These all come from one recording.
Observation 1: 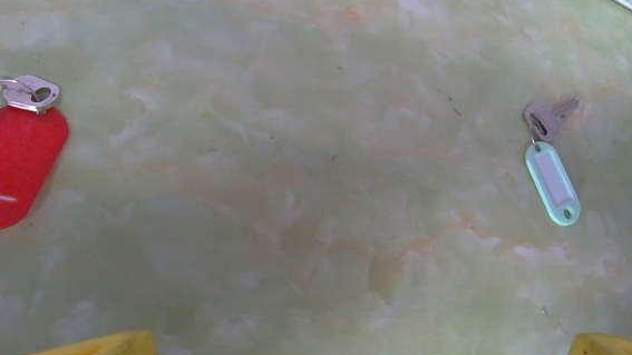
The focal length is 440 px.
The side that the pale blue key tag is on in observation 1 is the right.
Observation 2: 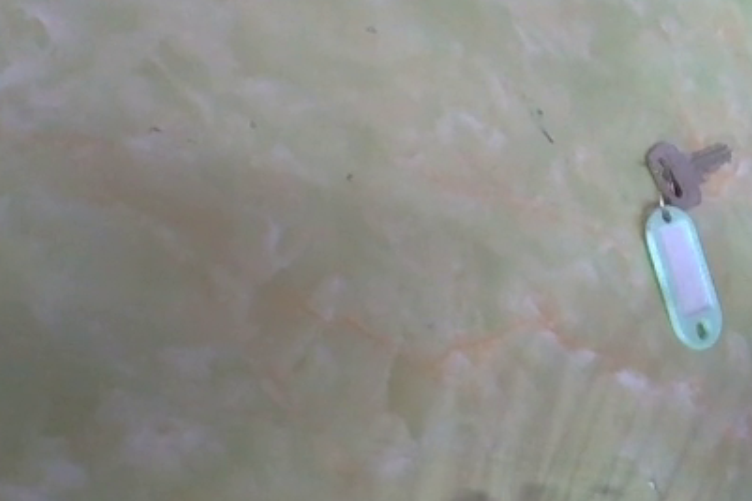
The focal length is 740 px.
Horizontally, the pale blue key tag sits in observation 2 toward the right.
